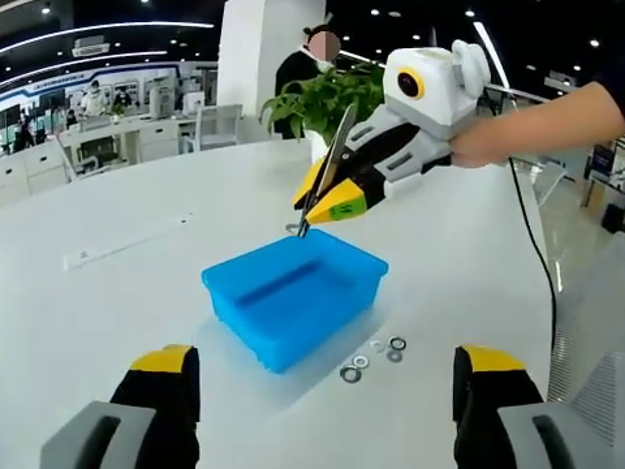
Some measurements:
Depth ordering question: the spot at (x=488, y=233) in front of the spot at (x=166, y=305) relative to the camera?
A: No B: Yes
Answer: A
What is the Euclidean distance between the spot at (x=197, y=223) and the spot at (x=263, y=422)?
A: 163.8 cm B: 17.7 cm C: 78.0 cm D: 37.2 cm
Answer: D
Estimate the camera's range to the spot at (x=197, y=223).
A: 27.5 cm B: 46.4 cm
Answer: B
